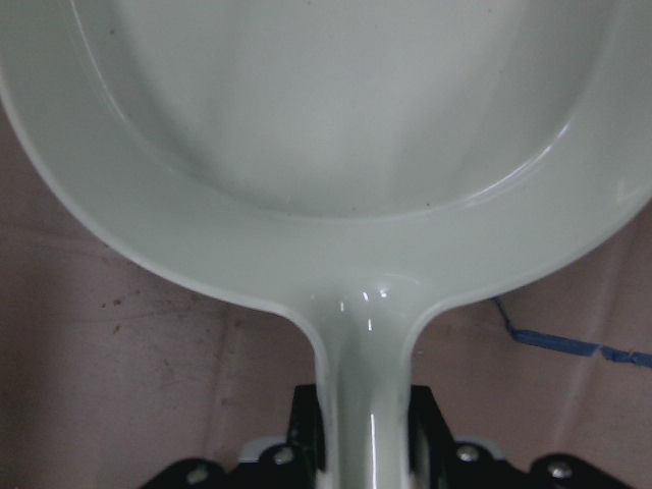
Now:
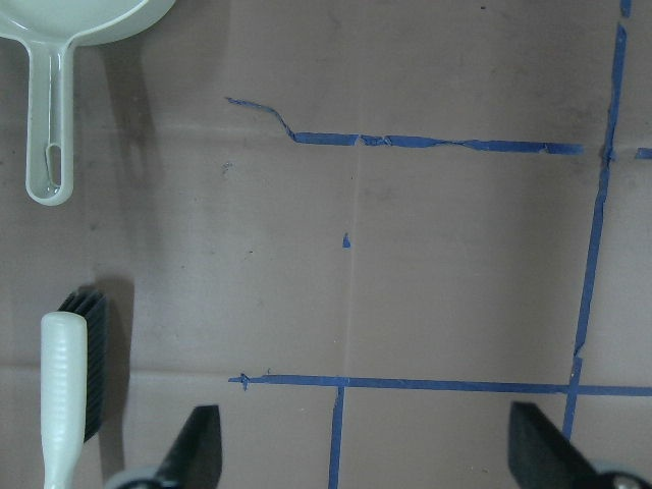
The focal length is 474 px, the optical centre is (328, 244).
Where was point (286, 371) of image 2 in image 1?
out of view
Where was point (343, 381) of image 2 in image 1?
out of view
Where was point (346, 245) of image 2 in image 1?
hidden
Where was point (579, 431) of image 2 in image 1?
out of view
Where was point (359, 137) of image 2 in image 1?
[598, 347]
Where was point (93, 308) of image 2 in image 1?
out of view
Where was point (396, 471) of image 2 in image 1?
out of view
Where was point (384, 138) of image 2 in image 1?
[630, 353]
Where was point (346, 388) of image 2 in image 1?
out of view
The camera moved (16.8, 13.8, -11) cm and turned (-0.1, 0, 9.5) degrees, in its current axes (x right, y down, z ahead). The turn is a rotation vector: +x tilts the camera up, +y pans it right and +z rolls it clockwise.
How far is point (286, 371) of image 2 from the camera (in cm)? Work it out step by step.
In image 1: out of view, so can't triangulate
Depth ~ 47.6 cm
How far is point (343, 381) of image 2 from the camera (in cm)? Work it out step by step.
In image 1: out of view, so can't triangulate
Depth ~ 47.8 cm
